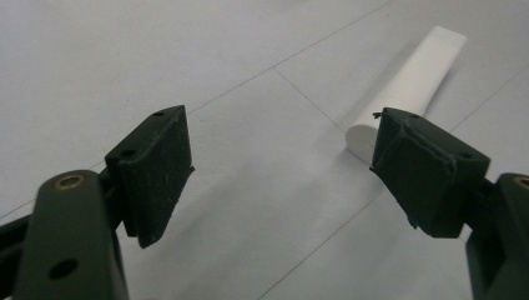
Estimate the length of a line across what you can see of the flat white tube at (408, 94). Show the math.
Actual size ≈ 2.1 cm
Endpoints: (391, 80), (425, 109)
Size in pixels = √((425 − 391)² + (109 − 80)²) = 45 px
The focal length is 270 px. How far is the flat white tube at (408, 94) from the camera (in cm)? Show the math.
Depth = focal length × actual size ÷ size in pixels = 270 × 2.1 ÷ 45 = 12.6 cm
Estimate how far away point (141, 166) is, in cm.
6.9
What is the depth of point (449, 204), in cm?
7.2
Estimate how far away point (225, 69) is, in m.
0.163
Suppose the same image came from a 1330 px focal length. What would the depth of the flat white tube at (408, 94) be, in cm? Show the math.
Depth = focal length × actual size ÷ size in pixels = 1330 × 2.1 ÷ 45 = 62.1 cm
